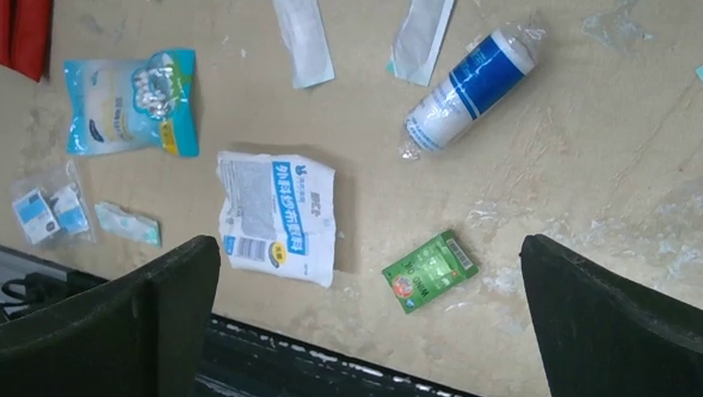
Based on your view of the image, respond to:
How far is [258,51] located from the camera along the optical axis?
40.8 cm

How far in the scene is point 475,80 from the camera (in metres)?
0.290

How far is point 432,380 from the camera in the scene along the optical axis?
1.228 feet

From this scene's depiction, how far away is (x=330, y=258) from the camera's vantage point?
0.381m

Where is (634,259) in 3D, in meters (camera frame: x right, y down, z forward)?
(0.165, 0.035, 0.293)

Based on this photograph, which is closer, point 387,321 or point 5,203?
point 387,321

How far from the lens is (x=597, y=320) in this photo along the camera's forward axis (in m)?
0.098

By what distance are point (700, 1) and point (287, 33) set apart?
10.25 inches

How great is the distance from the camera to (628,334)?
8.6 cm

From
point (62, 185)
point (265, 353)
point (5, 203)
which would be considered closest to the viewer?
point (265, 353)

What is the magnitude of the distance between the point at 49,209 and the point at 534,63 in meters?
0.516

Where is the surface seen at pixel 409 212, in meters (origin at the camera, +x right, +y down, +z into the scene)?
(0.041, 0.010, 0.363)

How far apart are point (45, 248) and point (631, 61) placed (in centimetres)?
61.3

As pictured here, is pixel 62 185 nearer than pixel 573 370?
No

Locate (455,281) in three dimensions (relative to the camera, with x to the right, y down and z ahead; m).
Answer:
(0.067, 0.054, 0.333)

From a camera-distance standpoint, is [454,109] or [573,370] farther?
[454,109]

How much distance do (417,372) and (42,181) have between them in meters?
0.457

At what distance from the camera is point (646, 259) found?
0.290 metres

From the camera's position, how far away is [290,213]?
15.42 inches

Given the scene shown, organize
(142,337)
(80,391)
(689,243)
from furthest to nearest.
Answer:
(689,243) → (142,337) → (80,391)

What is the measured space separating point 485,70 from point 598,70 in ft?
0.217

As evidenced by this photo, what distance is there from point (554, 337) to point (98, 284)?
54.3 cm

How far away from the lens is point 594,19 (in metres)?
0.284
